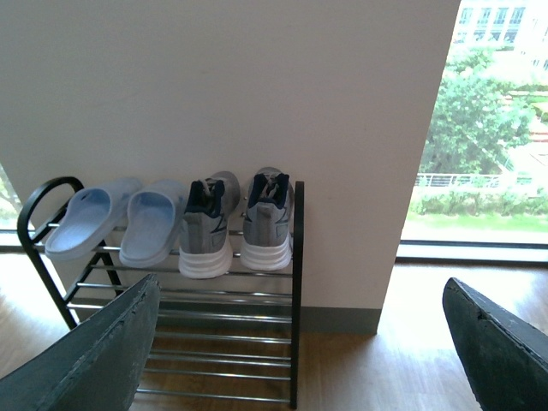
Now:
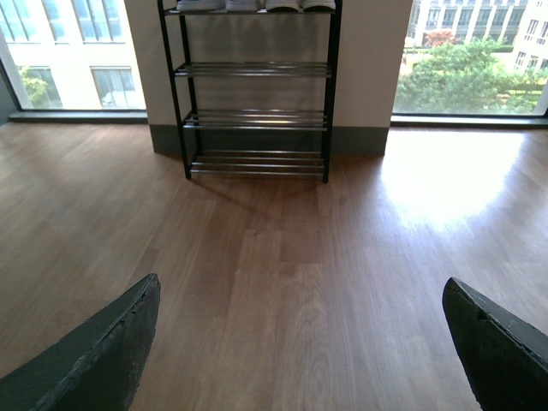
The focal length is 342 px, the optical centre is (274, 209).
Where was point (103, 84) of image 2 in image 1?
hidden
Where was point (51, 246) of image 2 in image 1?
hidden
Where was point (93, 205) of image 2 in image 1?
hidden
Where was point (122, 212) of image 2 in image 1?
hidden
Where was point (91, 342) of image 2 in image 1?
on the gripper
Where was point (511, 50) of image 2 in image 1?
[512, 49]
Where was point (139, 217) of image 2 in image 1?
hidden
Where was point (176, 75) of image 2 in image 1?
hidden
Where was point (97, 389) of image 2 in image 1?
on the gripper
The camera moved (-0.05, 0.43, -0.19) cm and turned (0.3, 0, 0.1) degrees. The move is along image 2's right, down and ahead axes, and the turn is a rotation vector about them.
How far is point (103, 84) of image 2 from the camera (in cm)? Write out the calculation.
Same point in image 1: hidden, so can't triangulate
Depth ≈ 162.8 cm
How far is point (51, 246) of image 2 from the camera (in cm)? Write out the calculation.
Same point in image 1: hidden, so can't triangulate
Depth ≈ 92.5 cm
